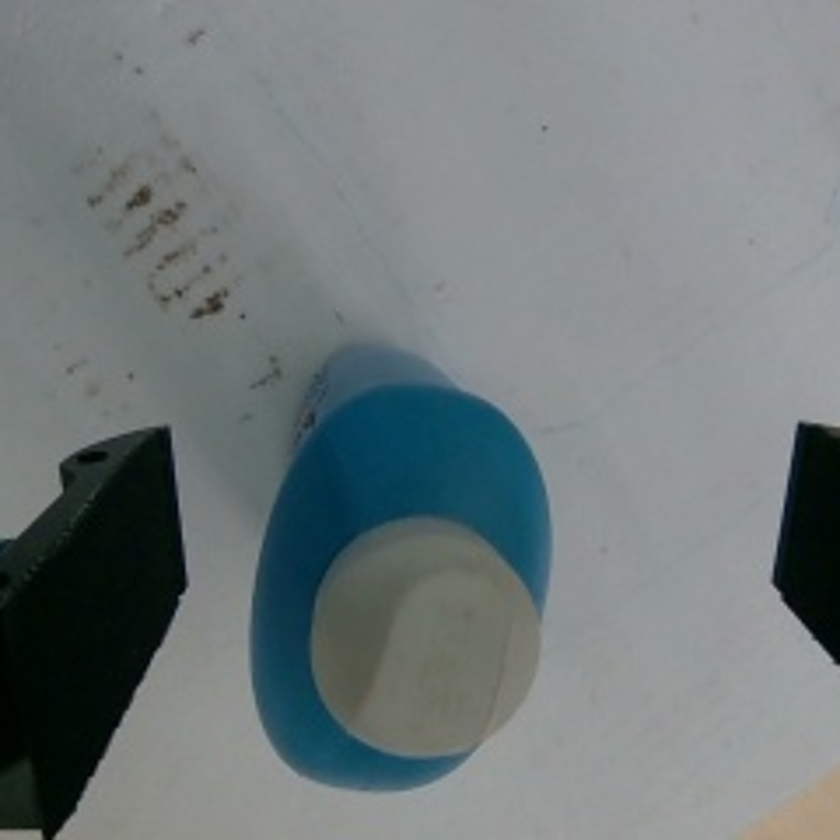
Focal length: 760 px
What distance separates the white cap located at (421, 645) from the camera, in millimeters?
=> 104 mm
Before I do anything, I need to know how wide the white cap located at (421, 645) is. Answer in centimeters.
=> 3.3 cm
